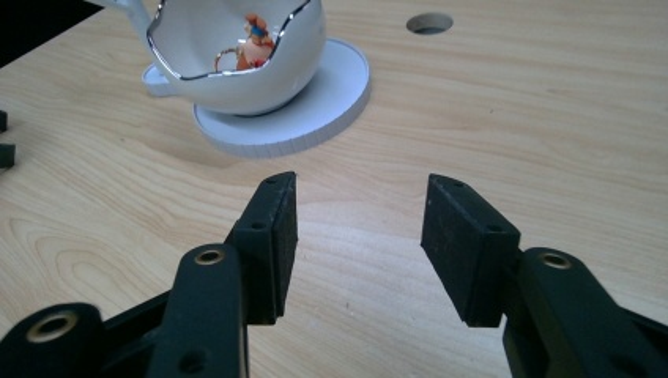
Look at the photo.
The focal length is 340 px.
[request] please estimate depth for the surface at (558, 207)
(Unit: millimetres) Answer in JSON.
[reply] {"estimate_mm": 211}
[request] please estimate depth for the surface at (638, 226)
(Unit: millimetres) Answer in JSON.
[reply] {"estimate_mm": 195}
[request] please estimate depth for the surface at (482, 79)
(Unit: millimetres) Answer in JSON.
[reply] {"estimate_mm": 299}
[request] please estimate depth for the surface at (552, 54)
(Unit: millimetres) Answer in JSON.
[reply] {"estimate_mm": 306}
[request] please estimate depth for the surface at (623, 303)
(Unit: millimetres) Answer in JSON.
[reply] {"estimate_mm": 172}
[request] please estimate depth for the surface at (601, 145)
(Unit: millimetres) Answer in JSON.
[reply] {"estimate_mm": 235}
